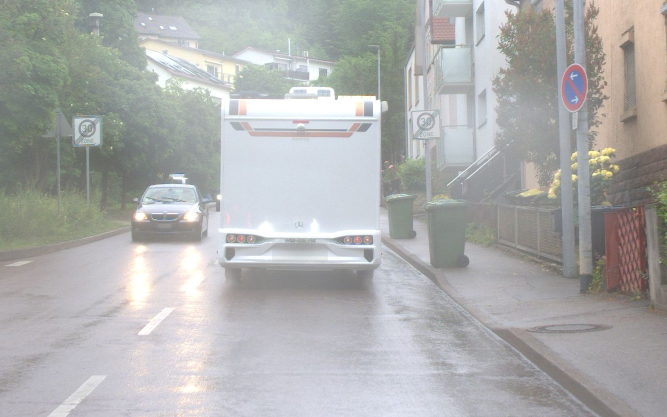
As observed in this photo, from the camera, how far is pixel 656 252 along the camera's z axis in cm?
1627

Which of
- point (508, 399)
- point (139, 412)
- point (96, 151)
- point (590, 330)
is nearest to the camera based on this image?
point (139, 412)

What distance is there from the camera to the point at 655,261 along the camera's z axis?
16.2 meters

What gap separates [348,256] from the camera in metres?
19.4

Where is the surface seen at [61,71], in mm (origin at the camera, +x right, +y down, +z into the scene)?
(-5846, -2910, 30972)

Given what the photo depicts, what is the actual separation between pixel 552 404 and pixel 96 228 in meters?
27.8

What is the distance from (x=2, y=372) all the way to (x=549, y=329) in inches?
203

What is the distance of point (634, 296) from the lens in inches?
673

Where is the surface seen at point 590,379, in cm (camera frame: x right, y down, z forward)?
(182, 120, 1025)

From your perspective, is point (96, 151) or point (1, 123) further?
point (96, 151)

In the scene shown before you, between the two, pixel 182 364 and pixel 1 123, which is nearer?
pixel 182 364

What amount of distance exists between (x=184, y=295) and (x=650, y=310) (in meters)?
6.38

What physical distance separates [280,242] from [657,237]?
528 cm

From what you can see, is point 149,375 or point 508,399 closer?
point 508,399

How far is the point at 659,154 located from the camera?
995 inches

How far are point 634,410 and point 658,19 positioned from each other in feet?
57.4

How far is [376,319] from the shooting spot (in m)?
19.4

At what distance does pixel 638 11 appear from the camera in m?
27.0

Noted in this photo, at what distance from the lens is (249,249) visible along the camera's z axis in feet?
63.3

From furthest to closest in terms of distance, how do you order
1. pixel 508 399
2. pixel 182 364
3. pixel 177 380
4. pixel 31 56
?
pixel 31 56 → pixel 182 364 → pixel 177 380 → pixel 508 399

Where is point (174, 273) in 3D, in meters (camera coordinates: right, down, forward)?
(-2.57, 1.03, 23.31)

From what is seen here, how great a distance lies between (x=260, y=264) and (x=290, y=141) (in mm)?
1677

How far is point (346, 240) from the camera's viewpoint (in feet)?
63.5
